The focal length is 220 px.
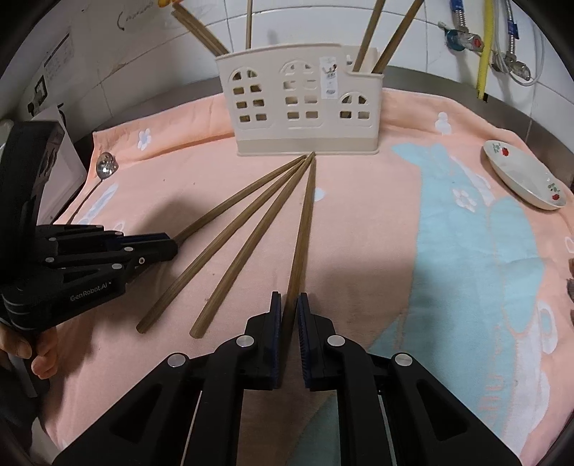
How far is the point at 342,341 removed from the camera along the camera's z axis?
78 millimetres

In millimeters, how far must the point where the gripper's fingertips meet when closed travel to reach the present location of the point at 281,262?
37

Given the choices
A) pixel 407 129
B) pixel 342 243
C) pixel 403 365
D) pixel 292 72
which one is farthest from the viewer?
pixel 407 129

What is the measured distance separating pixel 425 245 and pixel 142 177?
15.39 inches

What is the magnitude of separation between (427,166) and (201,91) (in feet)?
1.208

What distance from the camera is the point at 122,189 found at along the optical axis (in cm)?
28.6

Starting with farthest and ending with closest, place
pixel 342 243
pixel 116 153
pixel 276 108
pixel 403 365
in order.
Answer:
1. pixel 116 153
2. pixel 276 108
3. pixel 342 243
4. pixel 403 365

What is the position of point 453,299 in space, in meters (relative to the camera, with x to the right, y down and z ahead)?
(0.116, 0.038, 0.118)

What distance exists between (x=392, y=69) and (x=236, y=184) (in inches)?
11.99

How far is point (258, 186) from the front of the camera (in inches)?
8.77

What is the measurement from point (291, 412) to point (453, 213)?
0.710 ft

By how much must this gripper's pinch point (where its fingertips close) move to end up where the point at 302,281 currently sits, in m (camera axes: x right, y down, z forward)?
(0.010, -0.012, 0.016)

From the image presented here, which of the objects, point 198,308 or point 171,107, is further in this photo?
point 171,107

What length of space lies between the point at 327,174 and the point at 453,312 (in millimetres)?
181

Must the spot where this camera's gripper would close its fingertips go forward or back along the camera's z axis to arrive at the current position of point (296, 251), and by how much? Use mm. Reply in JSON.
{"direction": "forward", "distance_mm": 29}

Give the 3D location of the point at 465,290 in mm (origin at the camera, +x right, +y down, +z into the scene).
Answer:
(130, 34, 119)

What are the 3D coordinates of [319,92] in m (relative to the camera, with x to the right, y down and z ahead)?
(0.036, -0.167, 0.200)

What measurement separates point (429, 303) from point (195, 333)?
0.505 ft

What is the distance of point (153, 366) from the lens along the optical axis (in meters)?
0.110

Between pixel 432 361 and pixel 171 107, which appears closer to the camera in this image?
pixel 432 361

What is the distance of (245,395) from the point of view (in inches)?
3.89

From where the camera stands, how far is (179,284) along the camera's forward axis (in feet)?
0.493

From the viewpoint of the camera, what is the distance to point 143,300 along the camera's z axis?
14.5 centimetres

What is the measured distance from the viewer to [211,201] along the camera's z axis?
8.54 inches

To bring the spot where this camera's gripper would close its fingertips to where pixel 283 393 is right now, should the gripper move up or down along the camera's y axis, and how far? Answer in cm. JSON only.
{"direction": "down", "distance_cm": 4.4}

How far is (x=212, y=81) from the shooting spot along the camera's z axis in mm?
277

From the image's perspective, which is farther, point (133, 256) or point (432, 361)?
point (133, 256)
